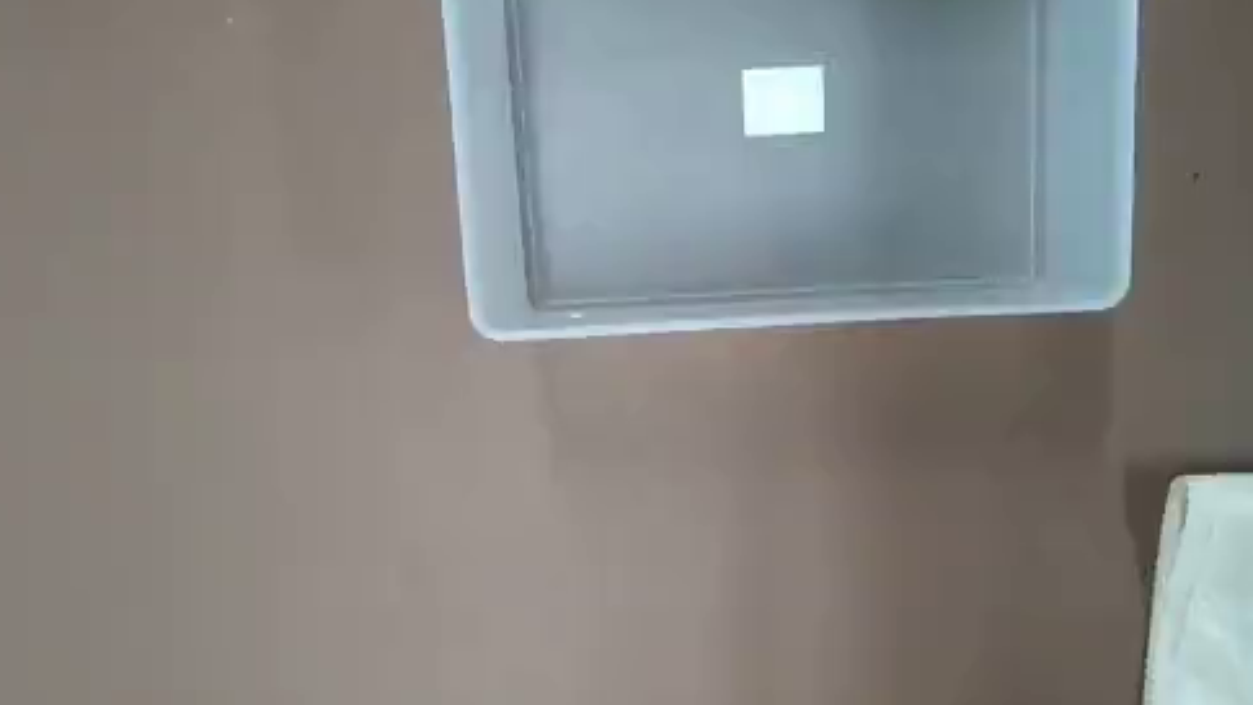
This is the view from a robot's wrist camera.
Input: open gripper how much for the small white label at (x=784, y=102) (centimetres)? Round it.
Output: That'd be about 4 centimeters.
Input: At what distance from the camera does the small white label at (x=784, y=102) appear (centimetres)? Round it.
Output: Somewhere near 56 centimeters.
